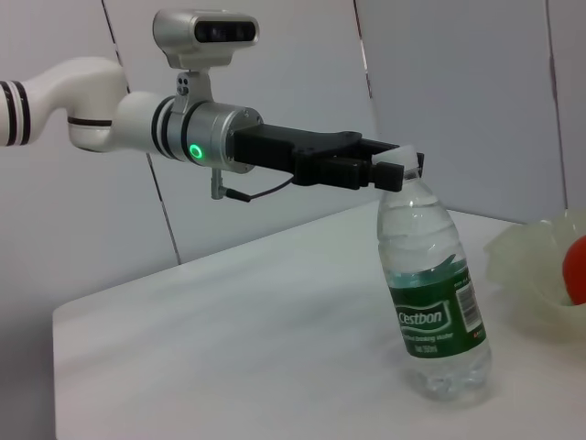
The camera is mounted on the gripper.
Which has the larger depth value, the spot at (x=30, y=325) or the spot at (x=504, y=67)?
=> the spot at (x=30, y=325)
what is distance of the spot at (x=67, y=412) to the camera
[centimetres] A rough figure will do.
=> approx. 51 centimetres
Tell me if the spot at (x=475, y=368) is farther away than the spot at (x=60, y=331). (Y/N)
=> N
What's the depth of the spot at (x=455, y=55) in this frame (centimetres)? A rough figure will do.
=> approx. 77 centimetres
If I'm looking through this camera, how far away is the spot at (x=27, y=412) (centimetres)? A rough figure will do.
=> approx. 82 centimetres
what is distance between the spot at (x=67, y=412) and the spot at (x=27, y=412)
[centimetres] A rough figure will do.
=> approx. 38 centimetres
